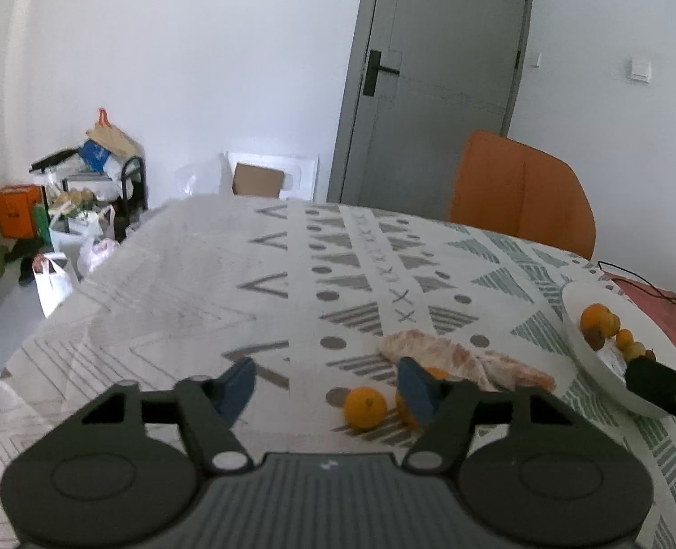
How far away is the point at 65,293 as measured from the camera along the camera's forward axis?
0.99 meters

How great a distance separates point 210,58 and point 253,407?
5.571 ft

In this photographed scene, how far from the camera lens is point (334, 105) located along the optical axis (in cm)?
147.6

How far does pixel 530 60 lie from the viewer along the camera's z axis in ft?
4.17

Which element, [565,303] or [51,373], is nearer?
[51,373]

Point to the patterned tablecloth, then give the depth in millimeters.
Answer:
(197, 299), 250 millimeters

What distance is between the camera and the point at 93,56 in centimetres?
115.2

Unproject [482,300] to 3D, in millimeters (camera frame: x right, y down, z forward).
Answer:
(146, 25, 316)

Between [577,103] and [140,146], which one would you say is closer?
[577,103]

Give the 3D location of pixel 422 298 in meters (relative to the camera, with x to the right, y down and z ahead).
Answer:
(0.076, 0.021, 0.293)

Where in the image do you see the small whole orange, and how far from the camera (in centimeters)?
(366, 407), 17.3 centimeters

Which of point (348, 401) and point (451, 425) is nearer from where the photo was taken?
point (451, 425)

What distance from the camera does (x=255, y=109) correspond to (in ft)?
4.78

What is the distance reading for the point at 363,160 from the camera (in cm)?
162.0

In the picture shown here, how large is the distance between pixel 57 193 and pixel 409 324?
6.721 ft

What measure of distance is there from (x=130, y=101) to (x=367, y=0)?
1.31 metres

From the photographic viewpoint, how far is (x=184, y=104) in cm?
139.9

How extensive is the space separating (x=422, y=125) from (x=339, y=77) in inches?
18.68

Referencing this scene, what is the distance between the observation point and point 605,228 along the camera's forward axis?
910 mm
